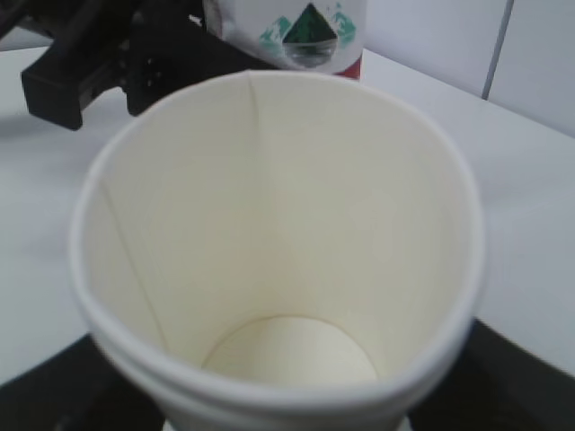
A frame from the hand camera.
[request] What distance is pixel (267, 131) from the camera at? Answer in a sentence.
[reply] Pixel (267, 131) sits 3.9 inches from the camera.
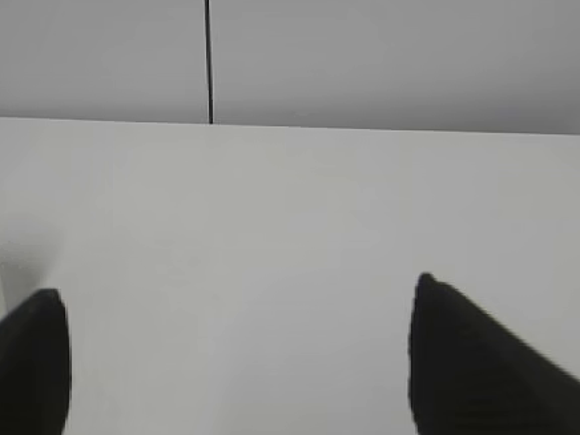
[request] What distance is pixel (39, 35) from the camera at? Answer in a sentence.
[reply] Pixel (39, 35) sits 23.3 inches from the camera.
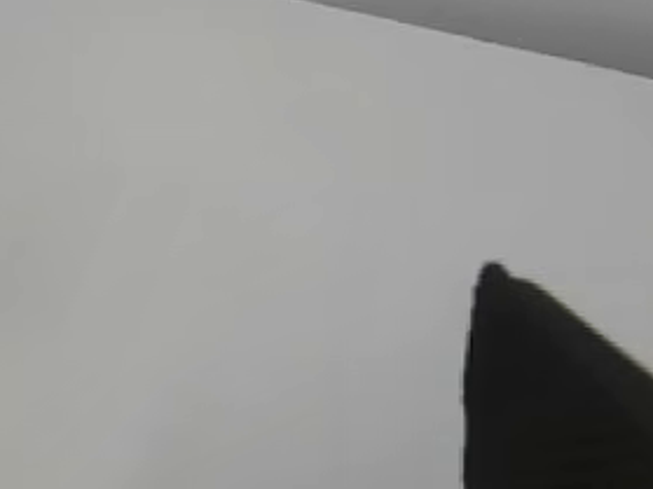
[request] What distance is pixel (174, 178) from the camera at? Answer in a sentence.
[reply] Pixel (174, 178) sits 17.6 inches from the camera.
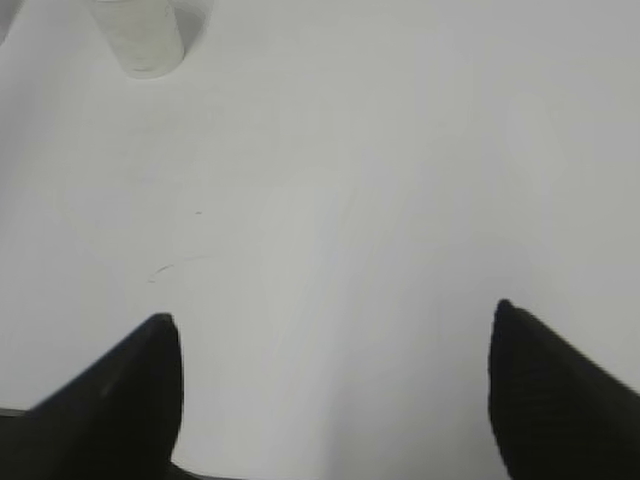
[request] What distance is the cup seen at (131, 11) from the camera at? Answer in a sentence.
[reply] The cup seen at (131, 11) sits 16.3 inches from the camera.
